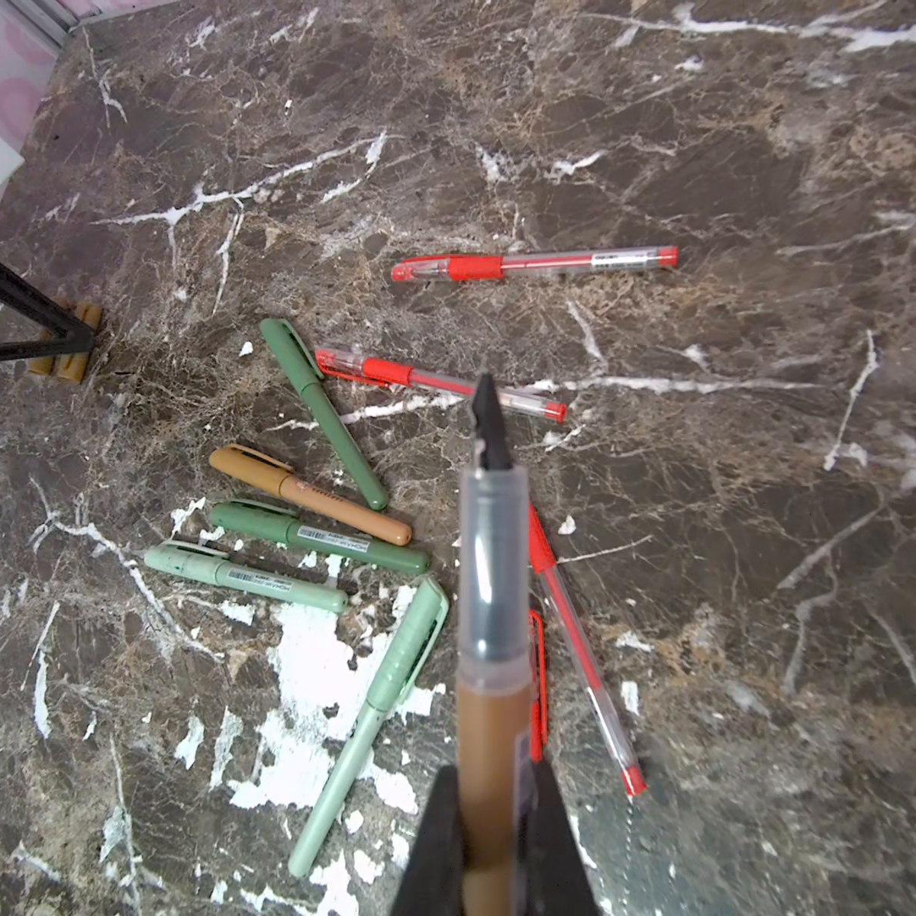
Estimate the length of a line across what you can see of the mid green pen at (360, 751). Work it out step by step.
Real span ≈ 13.8 cm
Edges: (305, 875), (437, 584)
Apparent span = √((437 − 305)² + (875 − 584)²) = 320 px
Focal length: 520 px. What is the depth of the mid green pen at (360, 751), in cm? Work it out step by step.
Depth = focal length × real span ÷ apparent span = 520 × 13.8 ÷ 320 = 22.4 cm
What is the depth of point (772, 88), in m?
0.239
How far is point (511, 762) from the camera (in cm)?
7.7
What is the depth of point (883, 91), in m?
0.221
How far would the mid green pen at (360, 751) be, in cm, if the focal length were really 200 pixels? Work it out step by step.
Depth = focal length × real span ÷ apparent span = 200 × 13.8 ÷ 320 = 8.6 cm
